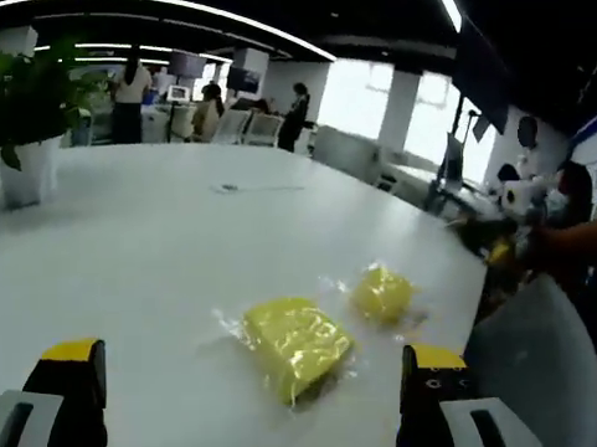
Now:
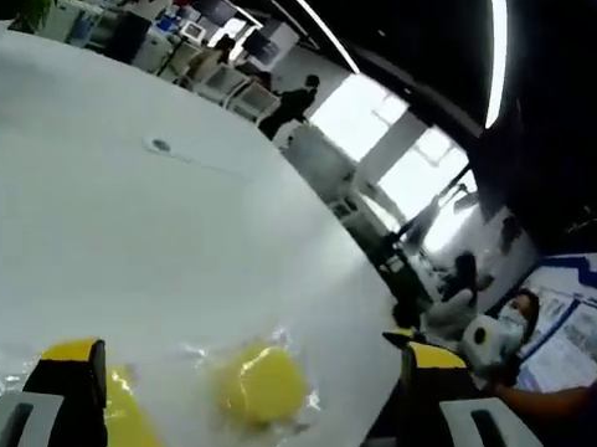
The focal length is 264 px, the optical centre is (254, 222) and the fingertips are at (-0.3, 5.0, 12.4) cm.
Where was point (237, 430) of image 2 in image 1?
[375, 327]
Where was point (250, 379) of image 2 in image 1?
[380, 290]
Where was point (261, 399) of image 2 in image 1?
[390, 302]
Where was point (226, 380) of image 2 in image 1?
[359, 299]
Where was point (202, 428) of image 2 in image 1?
[359, 331]
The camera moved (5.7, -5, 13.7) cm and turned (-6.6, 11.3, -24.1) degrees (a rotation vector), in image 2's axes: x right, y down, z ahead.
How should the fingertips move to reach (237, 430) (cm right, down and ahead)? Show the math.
Same point in image 1: (375, 327)
Lens distortion: too large to triangulate
Depth by eye ~ 18.4 cm
Right of the camera ~ -1.5 cm
Down from the camera ~ 18.9 cm
From the fingertips = (right, down, depth) - fingertips = (-1.5, 18.9, 18.4) - (-0.3, 5.0, 12.4) = (-1.2, 13.9, 6.0) cm
Between the fingers? no
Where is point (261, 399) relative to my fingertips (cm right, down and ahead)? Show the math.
Same point in image 1: (390, 302)
Lens distortion: too large to triangulate
Depth by eye ~ 18.5 cm
Right of the camera ~ 0.6 cm
Down from the camera ~ 14.8 cm
From the fingertips = (right, down, depth) - fingertips = (0.6, 14.8, 18.5) - (-0.3, 5.0, 12.4) = (0.9, 9.8, 6.1) cm
Between the fingers? no
